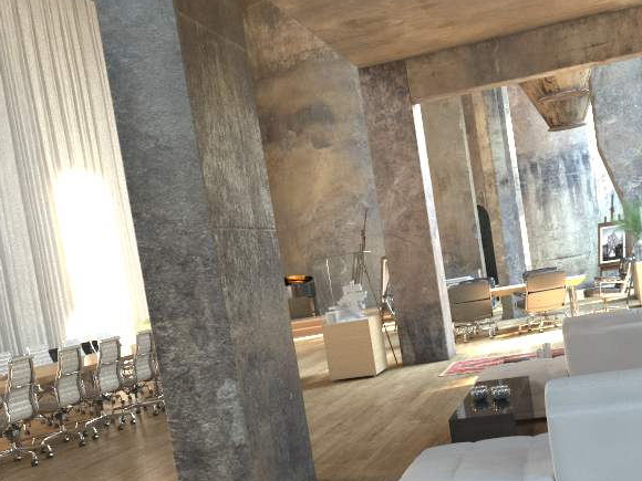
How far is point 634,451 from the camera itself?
368 cm

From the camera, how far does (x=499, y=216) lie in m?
18.4

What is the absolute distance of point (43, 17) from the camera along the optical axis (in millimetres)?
21330

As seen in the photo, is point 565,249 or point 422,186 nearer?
point 422,186

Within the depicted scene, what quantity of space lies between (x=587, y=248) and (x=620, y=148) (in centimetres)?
739

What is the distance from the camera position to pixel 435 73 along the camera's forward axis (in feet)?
41.2

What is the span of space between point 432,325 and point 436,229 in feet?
4.48

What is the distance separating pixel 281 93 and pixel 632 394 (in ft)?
78.7

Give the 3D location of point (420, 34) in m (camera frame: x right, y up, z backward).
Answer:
(1.12, 2.31, -11.52)

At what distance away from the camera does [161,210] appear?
5206 millimetres

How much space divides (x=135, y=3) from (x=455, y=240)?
48.2 ft

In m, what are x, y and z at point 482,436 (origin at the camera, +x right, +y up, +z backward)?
(0.91, -1.11, -5.44)

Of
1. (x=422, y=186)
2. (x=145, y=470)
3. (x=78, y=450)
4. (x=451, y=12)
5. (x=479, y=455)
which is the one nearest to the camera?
(x=479, y=455)

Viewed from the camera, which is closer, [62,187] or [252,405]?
[252,405]

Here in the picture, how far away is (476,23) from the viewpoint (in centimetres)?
1146

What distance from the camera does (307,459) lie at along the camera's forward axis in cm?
603

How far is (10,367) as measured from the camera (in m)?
8.75

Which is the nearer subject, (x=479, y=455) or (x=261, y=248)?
(x=479, y=455)

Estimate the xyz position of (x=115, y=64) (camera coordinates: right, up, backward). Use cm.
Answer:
(-108, 92, -527)

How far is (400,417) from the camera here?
8.28 m

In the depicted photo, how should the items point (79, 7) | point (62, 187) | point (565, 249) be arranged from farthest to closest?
point (565, 249) → point (79, 7) → point (62, 187)

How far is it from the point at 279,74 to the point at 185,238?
22.5 meters

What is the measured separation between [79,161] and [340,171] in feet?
25.4
